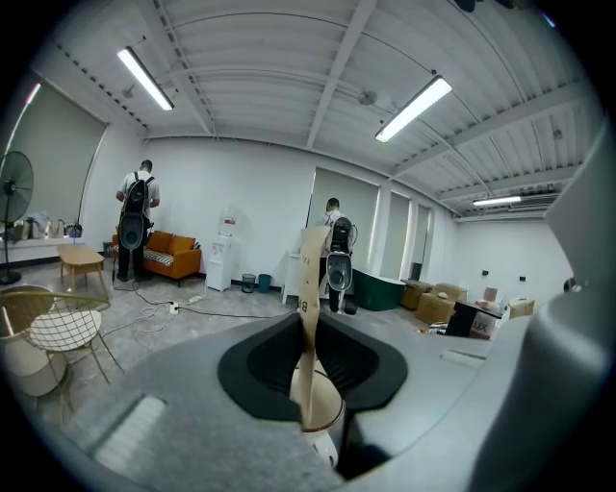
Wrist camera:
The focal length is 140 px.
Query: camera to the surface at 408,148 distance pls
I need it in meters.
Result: 1.98
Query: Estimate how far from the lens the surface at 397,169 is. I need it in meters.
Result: 2.61
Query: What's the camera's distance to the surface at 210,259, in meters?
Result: 2.02
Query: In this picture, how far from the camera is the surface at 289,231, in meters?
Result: 2.60
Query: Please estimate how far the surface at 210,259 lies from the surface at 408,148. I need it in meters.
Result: 3.82
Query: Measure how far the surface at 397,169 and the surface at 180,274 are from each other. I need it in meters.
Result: 4.38
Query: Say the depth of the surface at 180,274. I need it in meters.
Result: 1.73
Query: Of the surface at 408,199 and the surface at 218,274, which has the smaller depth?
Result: surface at 218,274
